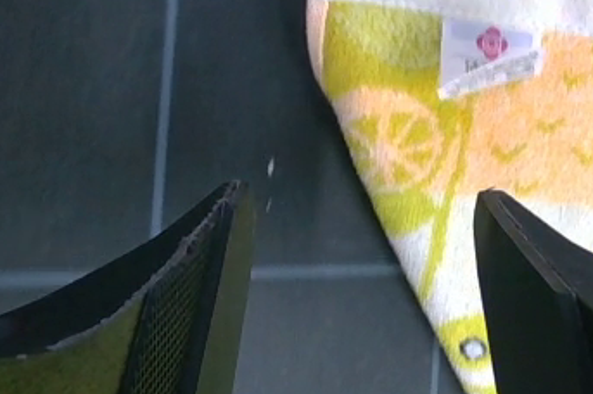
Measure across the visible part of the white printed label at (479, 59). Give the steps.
True size: about 3.1 cm
Edges: (441, 59), (543, 59)
Size in the image = 543 - 441 = 102 px
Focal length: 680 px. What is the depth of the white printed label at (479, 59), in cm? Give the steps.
Depth = focal length * true size / size in the image = 680 * 3.1 / 102 = 20.7 cm
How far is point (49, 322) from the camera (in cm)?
7.8
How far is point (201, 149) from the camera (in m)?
0.213
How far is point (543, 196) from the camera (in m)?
0.225
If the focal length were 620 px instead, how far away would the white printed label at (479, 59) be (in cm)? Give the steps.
Depth = focal length * true size / size in the image = 620 * 3.1 / 102 = 18.8 cm
